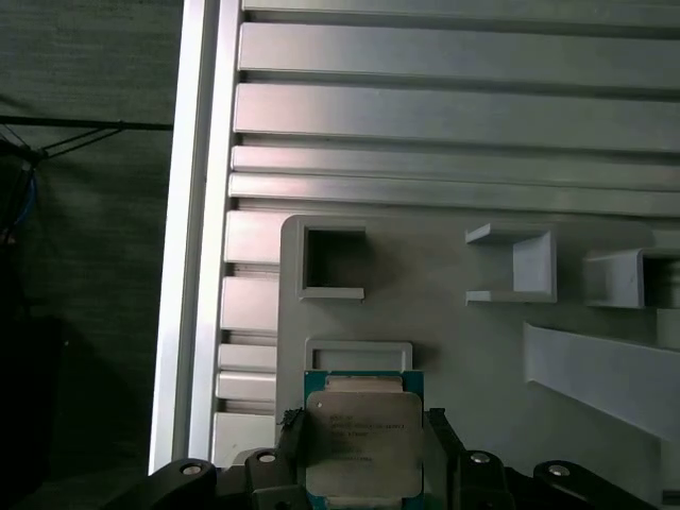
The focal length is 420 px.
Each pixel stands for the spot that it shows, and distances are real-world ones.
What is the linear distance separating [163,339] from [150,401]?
0.942 metres

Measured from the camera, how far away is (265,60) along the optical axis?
258mm

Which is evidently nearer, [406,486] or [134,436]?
[406,486]

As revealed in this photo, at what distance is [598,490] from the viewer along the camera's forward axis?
0.097 m

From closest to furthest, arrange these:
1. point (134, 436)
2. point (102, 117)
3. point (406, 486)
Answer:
point (406, 486) → point (134, 436) → point (102, 117)

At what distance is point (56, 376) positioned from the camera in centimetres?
106.5

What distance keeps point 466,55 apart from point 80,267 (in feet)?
3.727

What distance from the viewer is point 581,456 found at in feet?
0.764

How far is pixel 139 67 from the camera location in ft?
3.749

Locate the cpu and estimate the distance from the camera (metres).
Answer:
(362, 452), 0.151 metres

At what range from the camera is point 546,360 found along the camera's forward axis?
0.217m

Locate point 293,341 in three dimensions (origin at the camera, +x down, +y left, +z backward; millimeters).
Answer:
(46, 25, -239)

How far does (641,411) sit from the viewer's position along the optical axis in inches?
5.81

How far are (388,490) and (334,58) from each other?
0.233 m

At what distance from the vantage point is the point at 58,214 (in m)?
1.111

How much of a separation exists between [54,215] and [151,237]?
0.898 feet

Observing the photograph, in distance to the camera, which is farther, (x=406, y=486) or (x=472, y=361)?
(x=472, y=361)

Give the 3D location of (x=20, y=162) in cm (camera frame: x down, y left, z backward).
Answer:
(-25.3, 82.4, -108.3)
